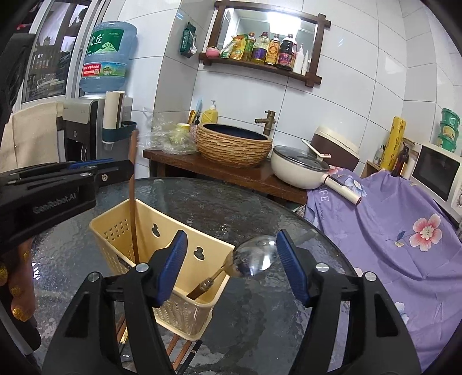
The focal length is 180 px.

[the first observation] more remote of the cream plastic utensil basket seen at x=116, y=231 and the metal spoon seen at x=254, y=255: the cream plastic utensil basket
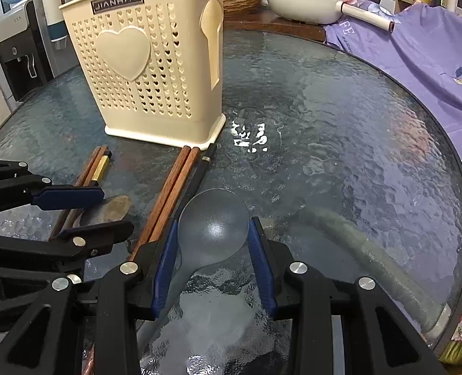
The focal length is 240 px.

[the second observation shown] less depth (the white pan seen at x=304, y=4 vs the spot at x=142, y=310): the spot at x=142, y=310
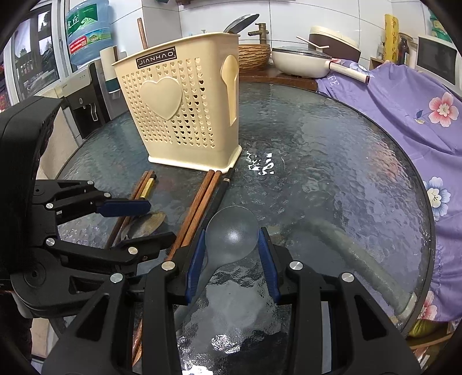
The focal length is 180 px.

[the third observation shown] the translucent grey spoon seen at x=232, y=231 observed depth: 114 mm
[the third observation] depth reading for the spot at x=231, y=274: 131 mm
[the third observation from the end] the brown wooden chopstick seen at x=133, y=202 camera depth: 185 mm
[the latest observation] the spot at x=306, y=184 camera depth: 193 mm
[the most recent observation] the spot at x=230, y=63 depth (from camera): 140 mm
